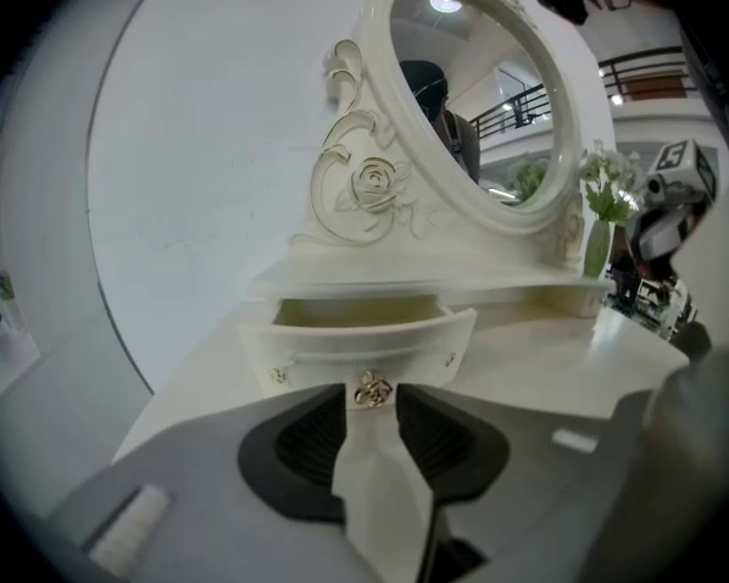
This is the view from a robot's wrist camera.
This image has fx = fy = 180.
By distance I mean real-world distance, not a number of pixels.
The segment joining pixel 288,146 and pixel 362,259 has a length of 22cm.
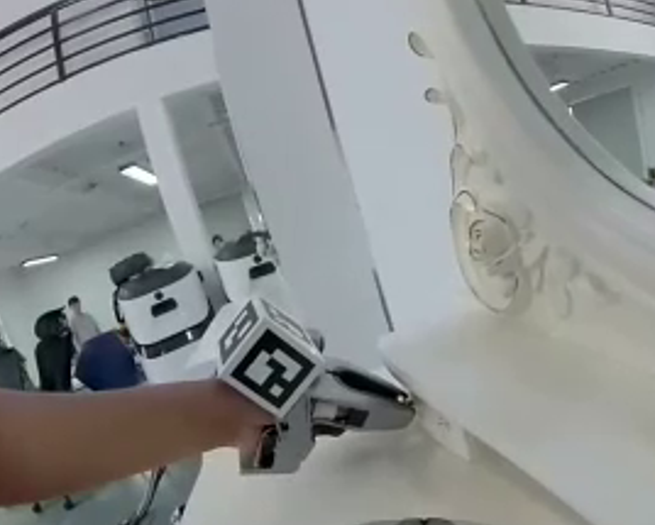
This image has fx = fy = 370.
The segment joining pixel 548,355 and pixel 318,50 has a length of 100cm.
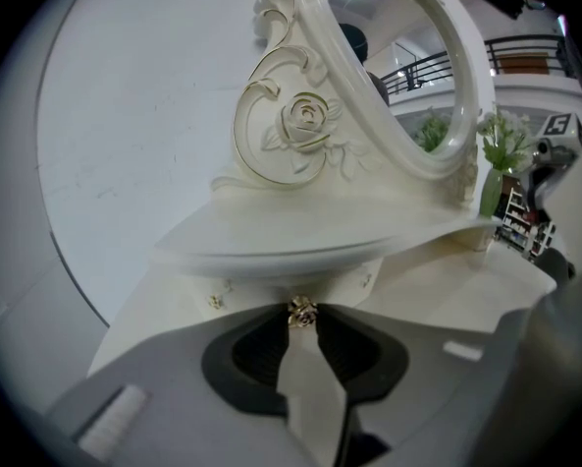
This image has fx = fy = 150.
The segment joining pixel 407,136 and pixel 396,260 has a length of 20cm.
